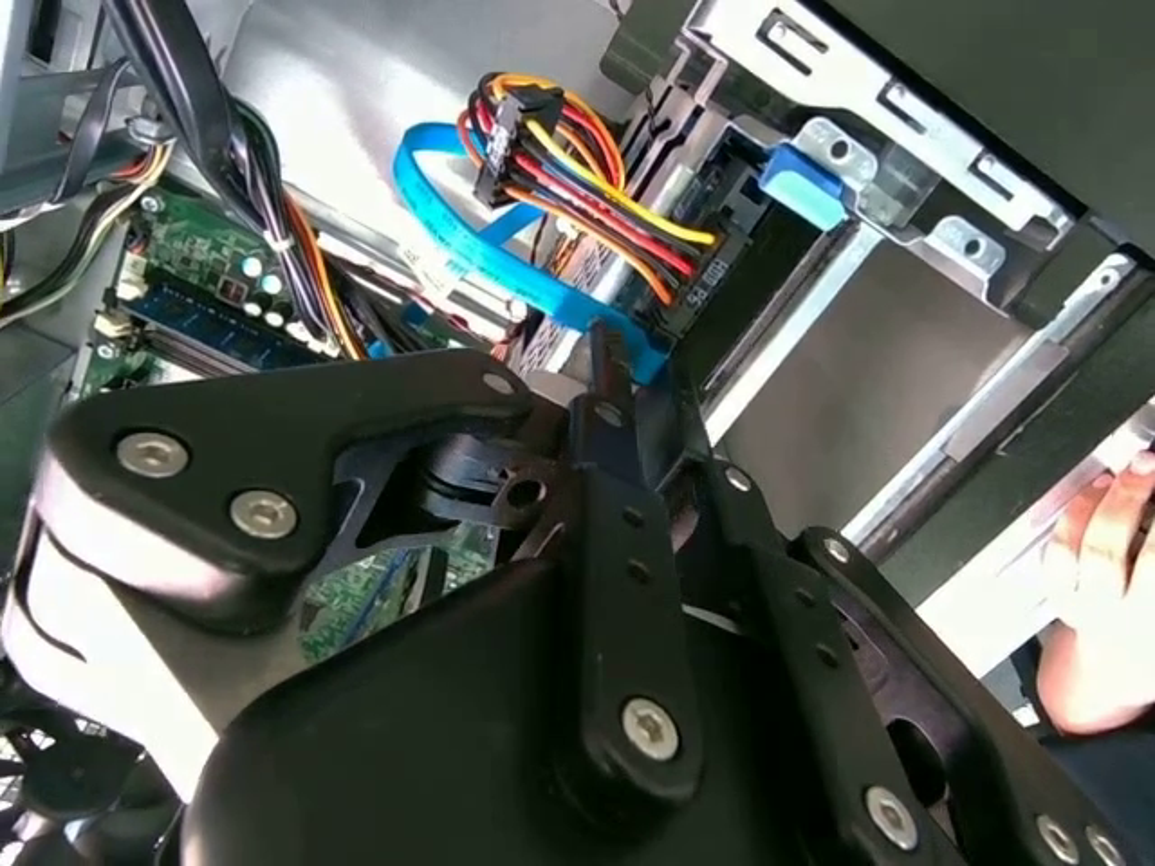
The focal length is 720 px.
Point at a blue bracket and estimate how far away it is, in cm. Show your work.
Position in the image: (796, 181)
Edge pixels: (767, 162), (845, 214)
Size in pixels = √((845 - 767)² + (214 - 162)²) = 94 px
Actual size ≈ 1.8 cm
Distance = focal length × actual size / size in pixels = 720 × 1.8 / 94 = 13.8 cm
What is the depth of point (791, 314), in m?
0.155
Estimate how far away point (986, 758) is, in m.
0.088
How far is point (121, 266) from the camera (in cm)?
28.7
